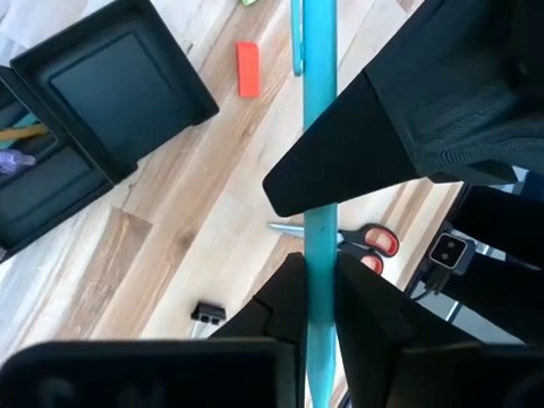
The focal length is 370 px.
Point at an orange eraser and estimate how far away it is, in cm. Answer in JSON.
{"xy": [248, 58], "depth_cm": 34.4}
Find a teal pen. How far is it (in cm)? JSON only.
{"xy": [314, 47], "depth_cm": 8.4}
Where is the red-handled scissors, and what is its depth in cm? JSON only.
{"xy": [370, 241], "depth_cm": 47.9}
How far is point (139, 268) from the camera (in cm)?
35.4
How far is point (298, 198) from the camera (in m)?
0.092
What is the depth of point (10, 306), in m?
0.312
